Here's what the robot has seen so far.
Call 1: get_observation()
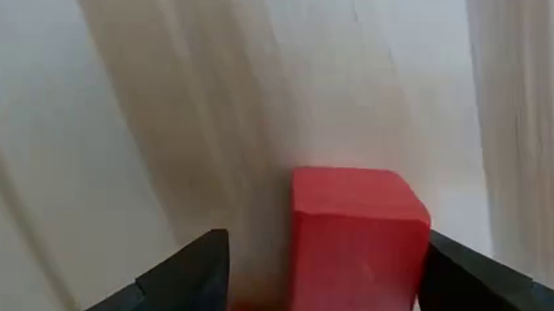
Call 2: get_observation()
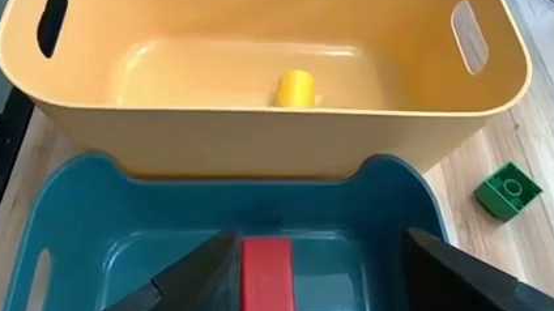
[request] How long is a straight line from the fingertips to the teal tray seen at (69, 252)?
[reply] ~17.0 cm
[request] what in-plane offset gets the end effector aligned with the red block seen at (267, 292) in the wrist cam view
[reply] Left 1.8 cm, down 9.0 cm
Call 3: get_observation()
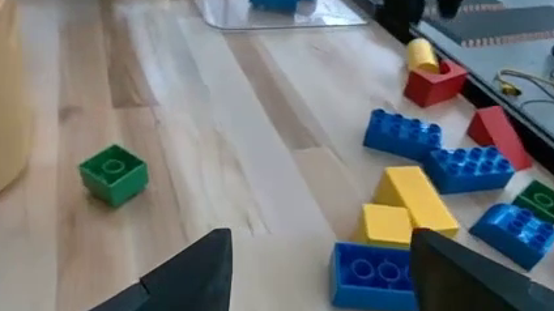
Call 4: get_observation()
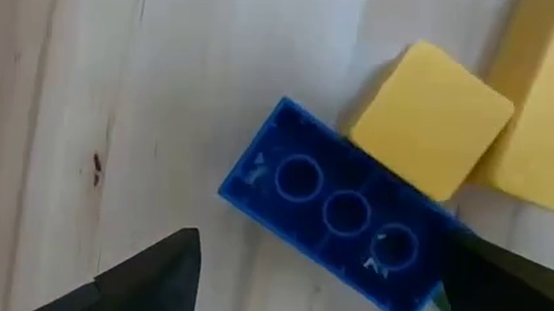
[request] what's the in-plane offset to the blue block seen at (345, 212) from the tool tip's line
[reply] Right 0.7 cm, up 0.6 cm
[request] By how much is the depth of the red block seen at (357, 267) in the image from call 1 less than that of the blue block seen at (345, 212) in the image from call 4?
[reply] 2.4 cm
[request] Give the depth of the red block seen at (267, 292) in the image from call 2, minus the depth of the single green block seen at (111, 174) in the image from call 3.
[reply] -4.0 cm
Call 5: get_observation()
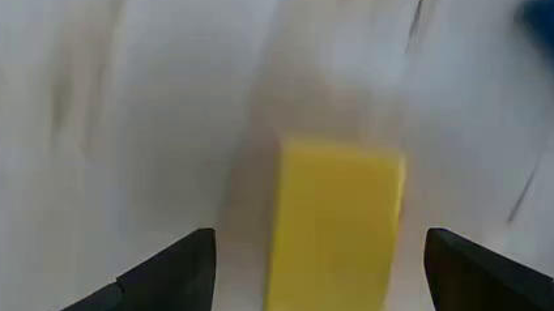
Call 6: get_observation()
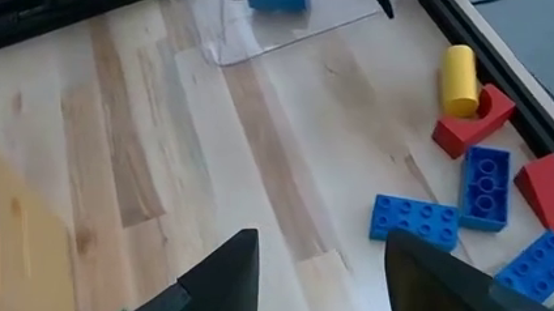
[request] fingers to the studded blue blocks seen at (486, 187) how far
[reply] ~27.3 cm
